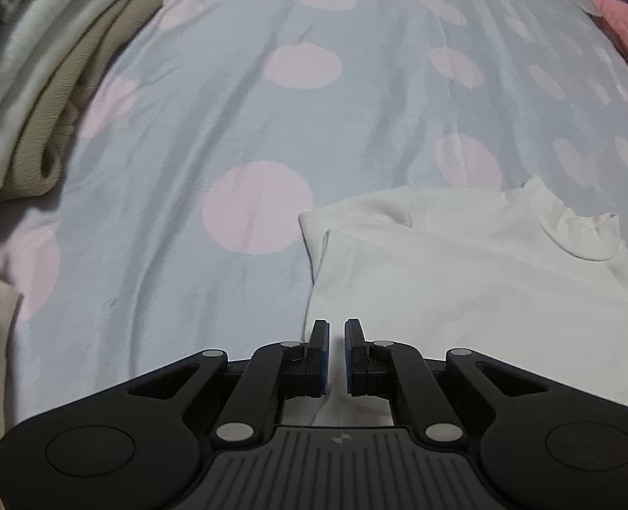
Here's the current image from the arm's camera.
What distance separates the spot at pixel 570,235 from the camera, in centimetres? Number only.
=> 27.4
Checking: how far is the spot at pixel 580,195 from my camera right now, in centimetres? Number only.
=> 31.2
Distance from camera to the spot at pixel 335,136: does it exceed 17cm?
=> yes
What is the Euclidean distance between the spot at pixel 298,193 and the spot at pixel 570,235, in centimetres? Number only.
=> 25.5
